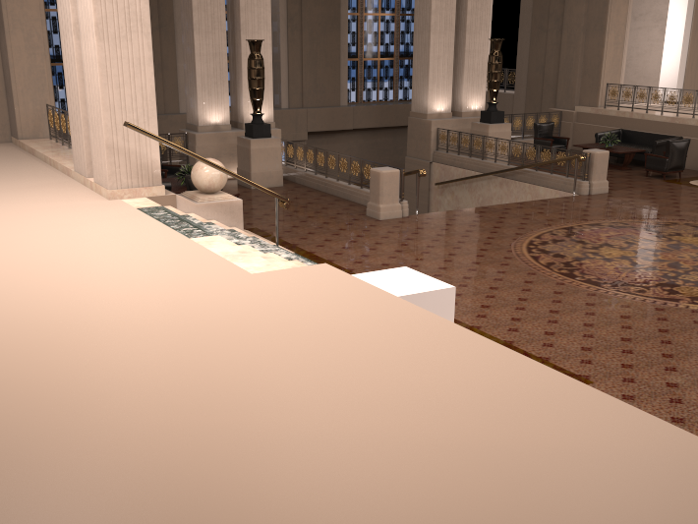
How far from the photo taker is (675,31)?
25205mm

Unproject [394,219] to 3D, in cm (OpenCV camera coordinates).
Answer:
(77, -70, 1473)

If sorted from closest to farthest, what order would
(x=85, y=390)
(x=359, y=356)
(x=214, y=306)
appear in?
(x=85, y=390), (x=359, y=356), (x=214, y=306)

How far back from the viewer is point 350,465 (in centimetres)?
434

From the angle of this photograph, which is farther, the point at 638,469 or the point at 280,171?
the point at 280,171

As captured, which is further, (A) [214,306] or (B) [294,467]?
(A) [214,306]

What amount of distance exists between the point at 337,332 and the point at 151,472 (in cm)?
230

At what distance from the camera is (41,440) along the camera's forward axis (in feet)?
15.0

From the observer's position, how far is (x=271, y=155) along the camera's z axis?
17512mm

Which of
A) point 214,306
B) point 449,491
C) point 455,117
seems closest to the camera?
point 449,491

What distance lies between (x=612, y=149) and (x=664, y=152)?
3.77ft

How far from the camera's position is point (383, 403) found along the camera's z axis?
200 inches

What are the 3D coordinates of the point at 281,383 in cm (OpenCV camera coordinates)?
(-42, 76, 536)

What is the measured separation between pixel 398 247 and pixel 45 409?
835 centimetres

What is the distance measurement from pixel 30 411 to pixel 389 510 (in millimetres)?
2293

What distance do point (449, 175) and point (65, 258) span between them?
44.0 feet

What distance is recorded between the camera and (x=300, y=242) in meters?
13.1

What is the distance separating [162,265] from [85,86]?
4331 millimetres

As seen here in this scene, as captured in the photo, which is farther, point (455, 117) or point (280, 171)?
point (455, 117)

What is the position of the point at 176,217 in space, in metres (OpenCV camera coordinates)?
(-1.99, -0.50, 10.11)

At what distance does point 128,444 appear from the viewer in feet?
14.9

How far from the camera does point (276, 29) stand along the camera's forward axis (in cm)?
2623

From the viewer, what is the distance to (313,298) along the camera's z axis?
280 inches
